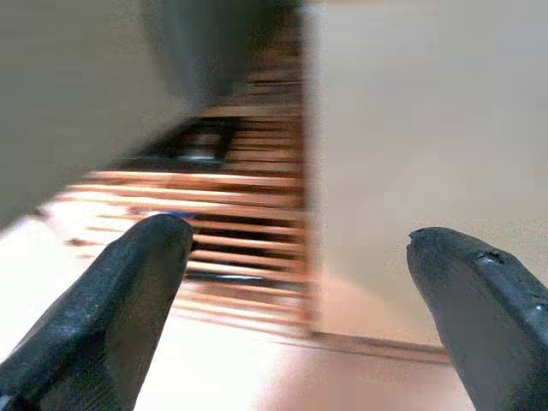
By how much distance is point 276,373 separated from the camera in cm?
80.7

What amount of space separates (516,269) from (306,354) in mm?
840

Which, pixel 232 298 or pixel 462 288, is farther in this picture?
pixel 232 298

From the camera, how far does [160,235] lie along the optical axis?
3.27 inches

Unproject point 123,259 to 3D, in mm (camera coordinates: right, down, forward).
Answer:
(-30, 12, 70)

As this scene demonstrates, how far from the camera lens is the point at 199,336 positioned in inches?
34.66

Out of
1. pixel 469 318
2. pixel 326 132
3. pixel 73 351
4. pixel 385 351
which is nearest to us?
pixel 73 351

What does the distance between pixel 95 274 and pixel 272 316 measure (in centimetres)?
84.8

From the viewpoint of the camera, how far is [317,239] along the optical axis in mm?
542

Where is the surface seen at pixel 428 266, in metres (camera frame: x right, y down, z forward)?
(0.041, 0.017, 0.092)

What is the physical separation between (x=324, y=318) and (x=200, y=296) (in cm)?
31.5

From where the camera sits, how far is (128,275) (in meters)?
0.067

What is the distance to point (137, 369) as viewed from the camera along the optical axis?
7.1cm

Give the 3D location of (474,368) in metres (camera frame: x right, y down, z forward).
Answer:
(0.044, 0.036, 0.075)

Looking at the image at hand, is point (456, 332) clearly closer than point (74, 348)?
No

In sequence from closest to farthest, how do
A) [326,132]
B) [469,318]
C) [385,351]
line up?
[469,318]
[326,132]
[385,351]

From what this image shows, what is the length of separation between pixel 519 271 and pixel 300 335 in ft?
2.797

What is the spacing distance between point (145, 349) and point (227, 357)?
33.13 inches

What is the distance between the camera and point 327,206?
0.483 m

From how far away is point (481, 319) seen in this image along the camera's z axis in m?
0.070

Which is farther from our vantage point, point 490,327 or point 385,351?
point 385,351

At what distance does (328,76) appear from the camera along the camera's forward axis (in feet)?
1.132
